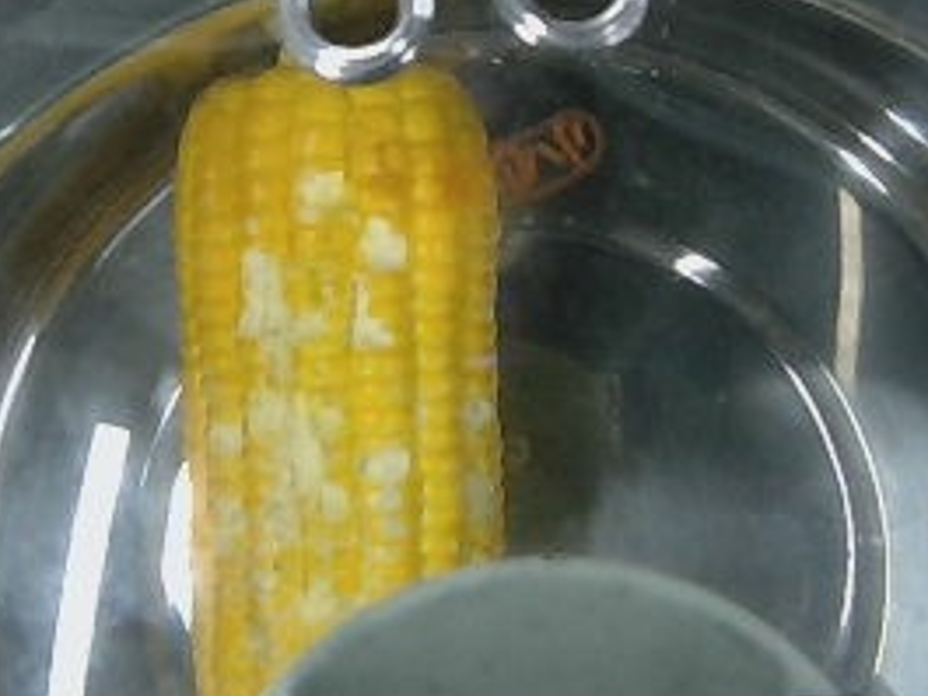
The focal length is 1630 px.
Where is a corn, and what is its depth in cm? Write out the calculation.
Location: (337, 204)
Endpoints: (188, 418), (496, 405)
Span in the image = sqrt((496 - 188)^2 + (418 - 405)^2) = 308 px
Real span ≈ 4.7 cm
Depth = focal length * real span / span in the image = 1630 * 4.7 / 308 = 24.9 cm
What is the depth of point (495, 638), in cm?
15.4
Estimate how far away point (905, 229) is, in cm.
25.2
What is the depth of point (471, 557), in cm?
24.7
